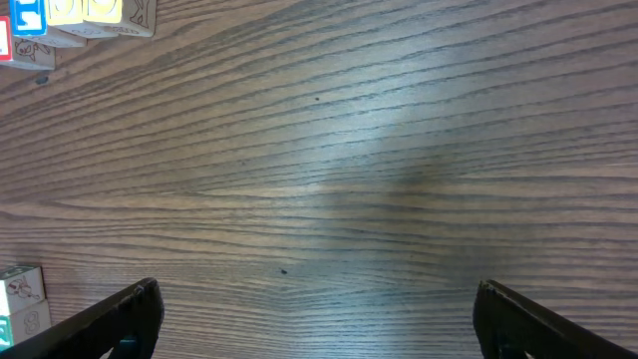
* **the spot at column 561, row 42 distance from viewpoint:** 17.4 centimeters.
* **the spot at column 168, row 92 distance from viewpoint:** 23.4 centimeters.
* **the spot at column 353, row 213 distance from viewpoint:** 21.3 centimeters.
